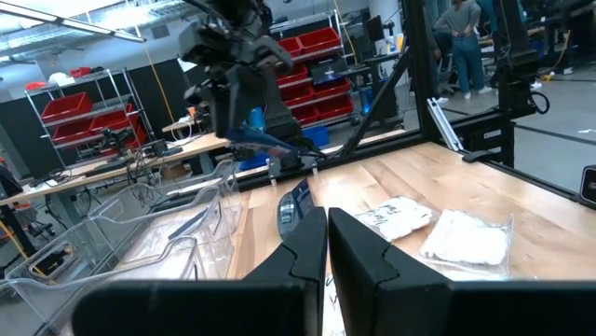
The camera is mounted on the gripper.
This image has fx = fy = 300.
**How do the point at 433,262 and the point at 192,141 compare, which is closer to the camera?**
point at 433,262

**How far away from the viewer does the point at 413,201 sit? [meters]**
0.5

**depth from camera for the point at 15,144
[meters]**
3.8

